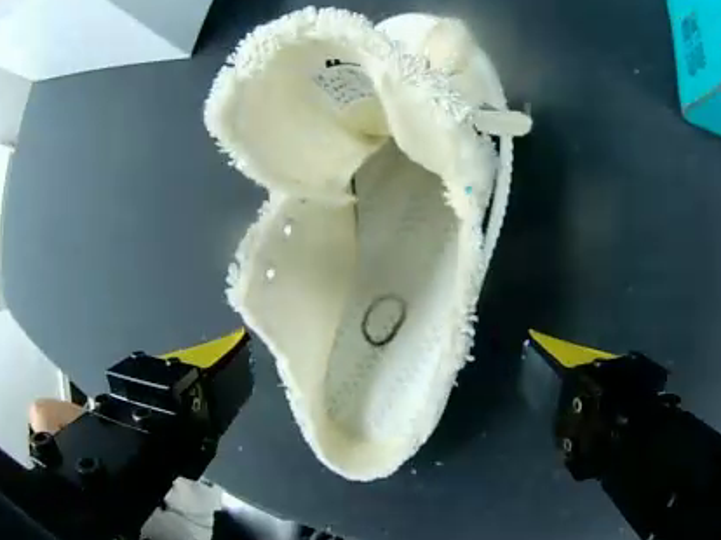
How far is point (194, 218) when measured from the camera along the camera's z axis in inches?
10.04

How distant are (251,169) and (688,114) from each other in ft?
0.86

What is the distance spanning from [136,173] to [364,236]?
23.4 cm

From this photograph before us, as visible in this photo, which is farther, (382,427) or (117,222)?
(117,222)

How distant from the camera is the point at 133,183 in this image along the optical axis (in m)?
0.27

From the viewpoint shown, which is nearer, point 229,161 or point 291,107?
point 291,107

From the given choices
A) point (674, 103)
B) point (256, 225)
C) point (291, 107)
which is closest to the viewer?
point (291, 107)

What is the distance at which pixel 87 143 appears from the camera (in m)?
0.29

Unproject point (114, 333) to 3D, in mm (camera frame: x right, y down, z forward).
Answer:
(-235, 70, 293)

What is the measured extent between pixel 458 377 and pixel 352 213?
12.4cm

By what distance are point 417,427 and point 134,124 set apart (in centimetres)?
32.4

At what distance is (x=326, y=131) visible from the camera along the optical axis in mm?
119

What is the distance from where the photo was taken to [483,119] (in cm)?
13.6

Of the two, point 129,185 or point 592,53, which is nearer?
point 592,53

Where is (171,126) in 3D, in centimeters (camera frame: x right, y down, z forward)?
(-15.8, -11.1, 25.8)

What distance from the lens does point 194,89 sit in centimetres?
25.0

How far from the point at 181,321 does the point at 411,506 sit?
0.22 m

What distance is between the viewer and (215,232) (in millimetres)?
251

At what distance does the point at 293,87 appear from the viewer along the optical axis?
9.8 cm

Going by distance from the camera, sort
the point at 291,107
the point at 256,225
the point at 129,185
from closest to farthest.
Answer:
the point at 291,107 < the point at 256,225 < the point at 129,185

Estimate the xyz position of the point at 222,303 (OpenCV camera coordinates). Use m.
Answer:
(-0.100, 0.027, 0.253)

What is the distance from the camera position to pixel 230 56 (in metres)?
0.24

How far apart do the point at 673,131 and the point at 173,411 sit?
0.29m
